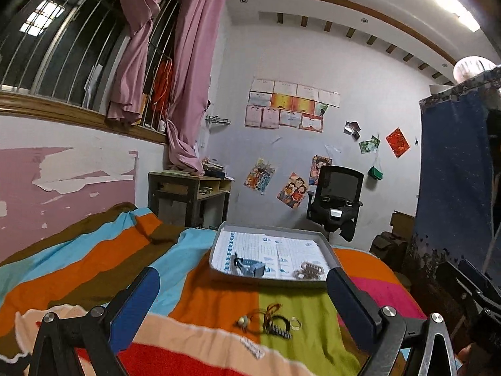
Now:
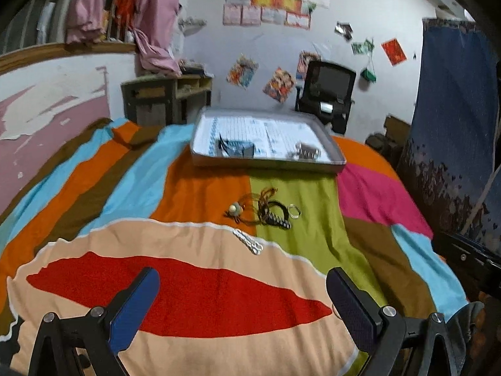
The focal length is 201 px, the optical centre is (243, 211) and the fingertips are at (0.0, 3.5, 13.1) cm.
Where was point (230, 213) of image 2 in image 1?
[239, 324]
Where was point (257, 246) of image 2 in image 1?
[259, 352]
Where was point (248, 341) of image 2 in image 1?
out of view
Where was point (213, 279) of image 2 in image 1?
out of view
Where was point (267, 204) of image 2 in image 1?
[271, 318]
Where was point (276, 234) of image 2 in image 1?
[277, 343]
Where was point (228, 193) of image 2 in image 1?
[239, 306]
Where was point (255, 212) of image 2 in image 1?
[261, 324]
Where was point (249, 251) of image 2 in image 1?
[252, 356]
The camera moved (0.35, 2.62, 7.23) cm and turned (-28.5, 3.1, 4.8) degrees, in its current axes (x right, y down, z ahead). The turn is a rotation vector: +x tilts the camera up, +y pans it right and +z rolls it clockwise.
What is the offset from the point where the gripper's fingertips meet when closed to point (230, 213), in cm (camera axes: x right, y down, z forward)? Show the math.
In image 1: (239, 324)
Lens distortion: too large to triangulate
Depth: about 35.0 cm
Right of the camera: about -2.1 cm
Down from the camera: about 0.3 cm
From the fingertips = (right, down, depth) - fingertips = (-2.1, 0.3, 35.0) - (0.0, 3.5, 13.1) = (-2.1, -3.2, 21.9) cm
Between the fingers? no
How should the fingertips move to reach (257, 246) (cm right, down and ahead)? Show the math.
In image 1: (259, 352)
Lens distortion: too large to triangulate
Depth: about 31.7 cm
Right of the camera = (x - centre x) * depth / focal length = (257 - 243) * 31.7 / 201 = 2.2 cm
Down from the camera = (y - centre y) * depth / focal length = (246 - 211) * 31.7 / 201 = 5.5 cm
From the fingertips = (right, down, depth) - fingertips = (2.2, 5.5, 31.7) - (0.0, 3.5, 13.1) = (2.2, 2.0, 18.6) cm
Between the fingers? no
